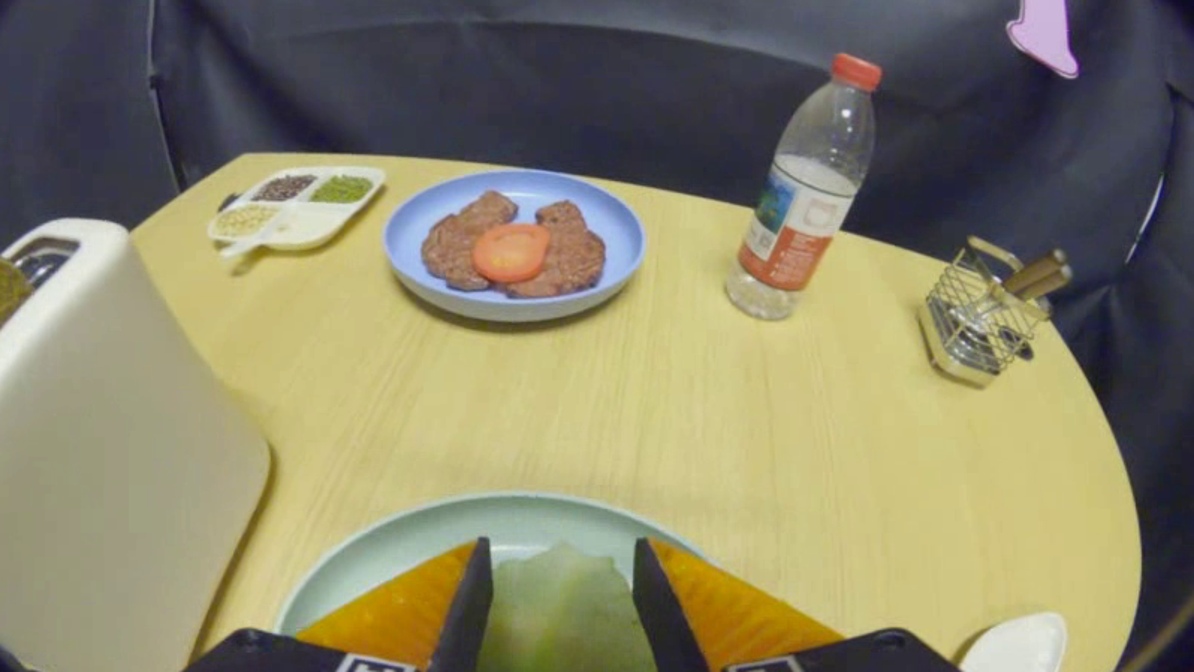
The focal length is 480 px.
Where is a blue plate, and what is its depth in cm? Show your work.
Position in the image: (608, 217)
Opposite edges: (383, 246), (645, 246)
Span in the image = 645 − 383 = 262 px
Real span ≈ 20.9 cm
Depth = focal length × real span / span in the image = 480 × 20.9 / 262 = 38.3 cm
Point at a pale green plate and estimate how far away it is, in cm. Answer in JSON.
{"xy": [380, 547], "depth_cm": 17.8}
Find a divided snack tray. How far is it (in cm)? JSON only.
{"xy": [295, 205], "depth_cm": 39.3}
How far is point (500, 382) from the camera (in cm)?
28.6
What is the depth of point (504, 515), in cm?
20.0
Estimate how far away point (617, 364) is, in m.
0.309
